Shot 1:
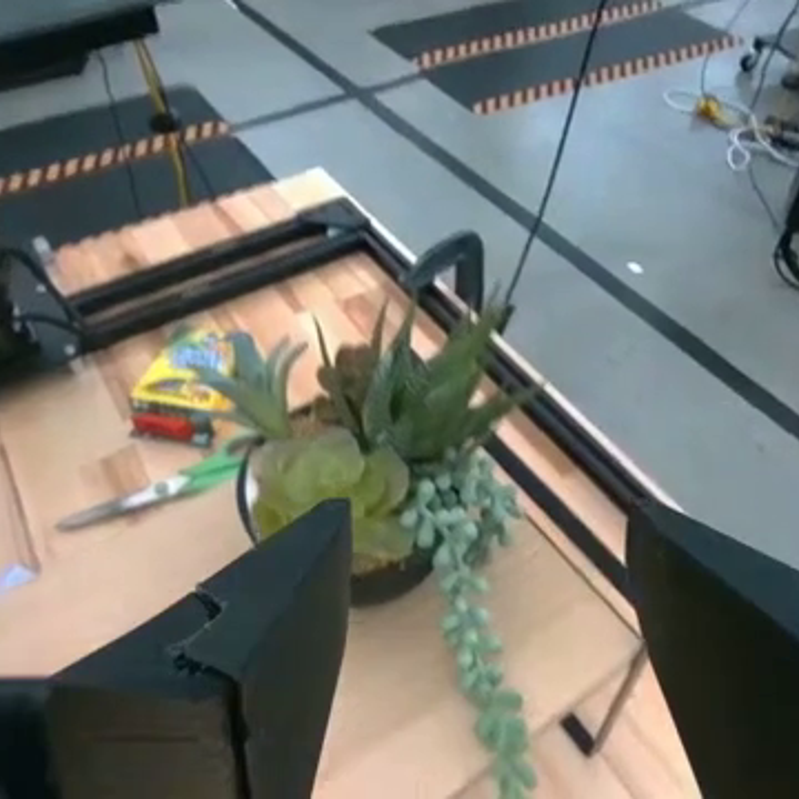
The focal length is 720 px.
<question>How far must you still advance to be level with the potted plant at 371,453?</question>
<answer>Approximately 7.4 inches</answer>
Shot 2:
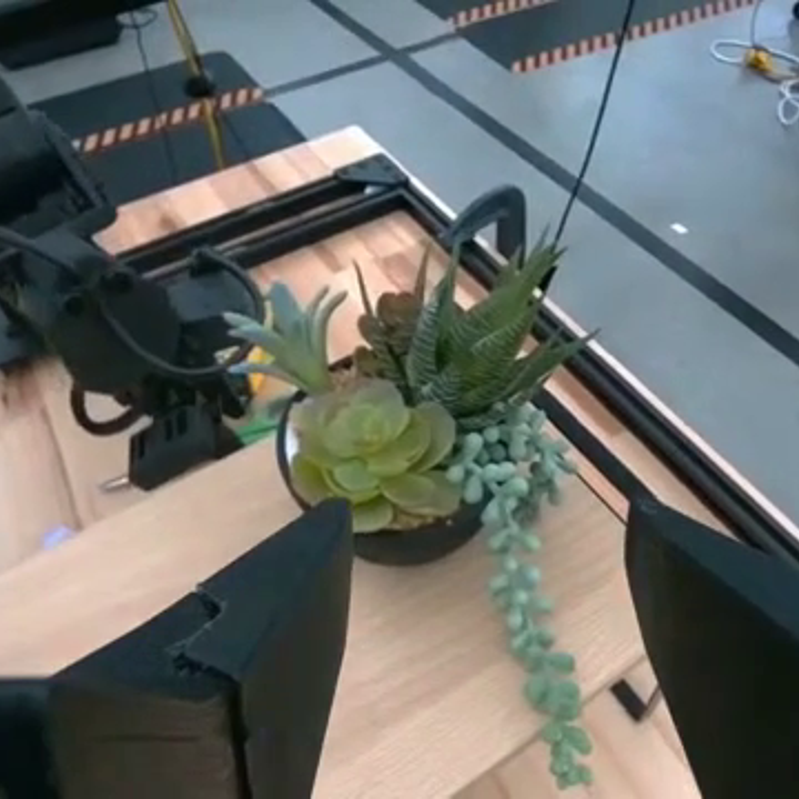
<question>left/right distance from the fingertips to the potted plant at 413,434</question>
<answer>Left by 0.6 inches</answer>
